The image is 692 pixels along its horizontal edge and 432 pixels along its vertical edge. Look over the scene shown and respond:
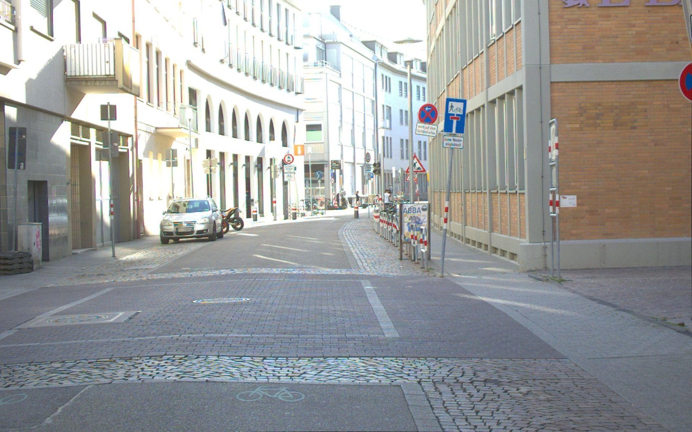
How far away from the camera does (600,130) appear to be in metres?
22.6

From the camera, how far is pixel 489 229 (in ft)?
98.4

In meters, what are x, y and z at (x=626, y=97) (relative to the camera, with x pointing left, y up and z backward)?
(-5.16, 2.07, -22.54)

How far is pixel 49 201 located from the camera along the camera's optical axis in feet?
96.7

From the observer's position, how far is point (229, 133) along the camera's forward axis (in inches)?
2674

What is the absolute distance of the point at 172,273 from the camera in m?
24.1

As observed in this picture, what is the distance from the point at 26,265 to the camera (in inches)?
1002

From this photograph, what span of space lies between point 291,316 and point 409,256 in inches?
559

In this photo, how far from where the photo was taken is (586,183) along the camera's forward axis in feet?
74.1

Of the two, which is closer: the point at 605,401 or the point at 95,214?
the point at 605,401

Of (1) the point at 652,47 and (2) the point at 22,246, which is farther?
(2) the point at 22,246

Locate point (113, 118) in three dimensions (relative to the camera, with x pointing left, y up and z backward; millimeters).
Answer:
(6758, 2699, -36228)

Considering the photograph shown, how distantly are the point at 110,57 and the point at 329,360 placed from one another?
2143cm

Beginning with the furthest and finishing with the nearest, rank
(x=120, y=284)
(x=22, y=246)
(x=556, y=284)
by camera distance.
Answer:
(x=22, y=246)
(x=120, y=284)
(x=556, y=284)

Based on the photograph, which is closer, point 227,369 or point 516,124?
point 227,369

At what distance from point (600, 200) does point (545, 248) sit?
4.62 ft

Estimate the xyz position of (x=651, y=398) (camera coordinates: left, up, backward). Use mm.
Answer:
(-2323, -1403, -9318)

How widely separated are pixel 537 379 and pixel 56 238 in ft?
69.1

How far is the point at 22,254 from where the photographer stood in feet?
82.9

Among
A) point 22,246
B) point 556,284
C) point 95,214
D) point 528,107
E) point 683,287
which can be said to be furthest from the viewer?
point 95,214

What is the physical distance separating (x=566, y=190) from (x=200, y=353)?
965 cm

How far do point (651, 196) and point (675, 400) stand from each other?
13687 mm

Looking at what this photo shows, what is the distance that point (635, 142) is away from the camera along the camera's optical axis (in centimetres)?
2257
